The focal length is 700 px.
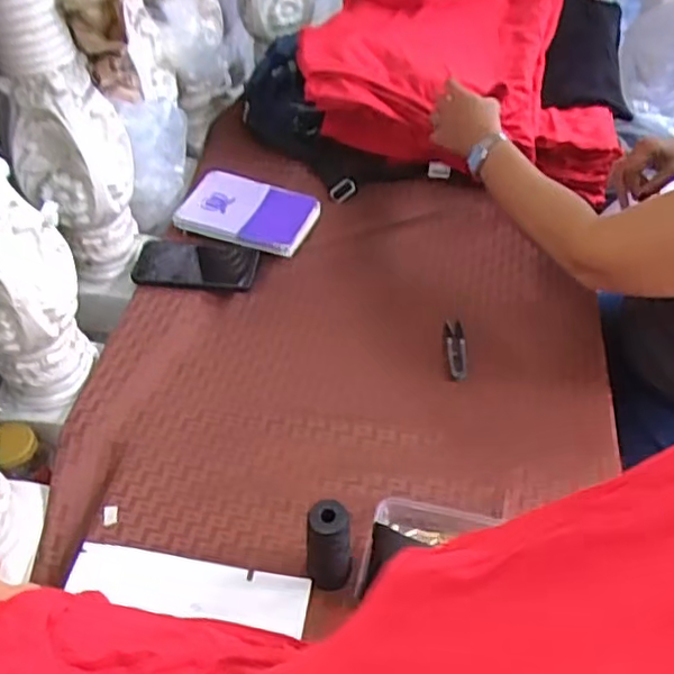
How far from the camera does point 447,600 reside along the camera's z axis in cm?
37.3

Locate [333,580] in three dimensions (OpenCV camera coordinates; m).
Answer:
(-0.004, 0.230, 0.659)

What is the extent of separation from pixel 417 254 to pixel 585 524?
666mm

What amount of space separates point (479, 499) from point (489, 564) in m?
0.369

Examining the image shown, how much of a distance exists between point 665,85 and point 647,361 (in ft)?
2.373

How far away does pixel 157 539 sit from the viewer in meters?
0.705

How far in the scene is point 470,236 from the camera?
999 millimetres

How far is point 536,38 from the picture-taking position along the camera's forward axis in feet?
3.784

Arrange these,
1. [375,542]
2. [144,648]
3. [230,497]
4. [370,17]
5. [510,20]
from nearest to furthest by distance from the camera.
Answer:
[144,648], [375,542], [230,497], [370,17], [510,20]

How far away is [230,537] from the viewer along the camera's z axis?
2.318 feet

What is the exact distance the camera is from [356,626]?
0.388 m

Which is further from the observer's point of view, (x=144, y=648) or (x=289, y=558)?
(x=289, y=558)

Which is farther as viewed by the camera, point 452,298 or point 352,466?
point 452,298

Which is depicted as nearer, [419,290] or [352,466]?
[352,466]

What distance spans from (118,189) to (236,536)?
45.6 centimetres

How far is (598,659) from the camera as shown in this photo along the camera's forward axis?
1.075ft

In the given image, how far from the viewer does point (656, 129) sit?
1276 millimetres

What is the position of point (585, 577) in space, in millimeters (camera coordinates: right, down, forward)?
(122, 118, 341)

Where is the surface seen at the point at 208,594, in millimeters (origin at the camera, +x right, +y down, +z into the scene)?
(-123, 246, 663)

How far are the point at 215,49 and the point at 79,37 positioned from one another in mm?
280

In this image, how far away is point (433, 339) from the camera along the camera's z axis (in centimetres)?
89.0

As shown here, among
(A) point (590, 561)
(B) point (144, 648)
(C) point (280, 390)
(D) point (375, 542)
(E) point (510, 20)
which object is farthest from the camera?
(E) point (510, 20)

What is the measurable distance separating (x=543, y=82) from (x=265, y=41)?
1.594 feet
